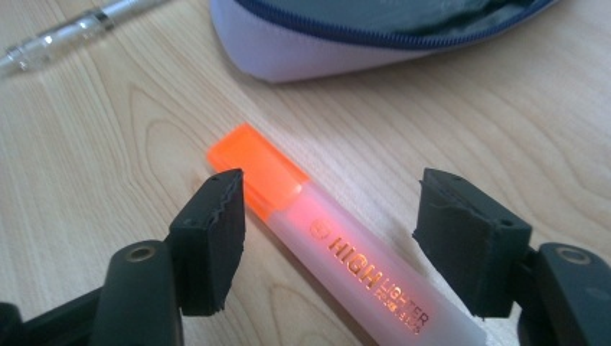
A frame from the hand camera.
(1) Give me the range from the camera to the orange highlighter at pixel <339, 253>. Roughly is fine.
Solution: 10 cm
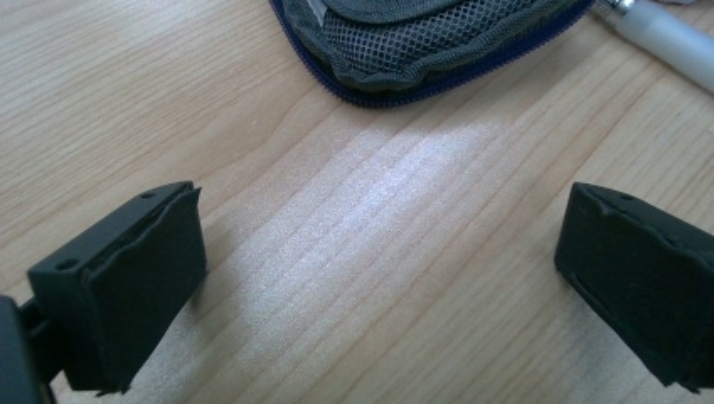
(2) Give me the range from the camera to point <517, 159>. Roughly is fine.
Solution: 11 cm
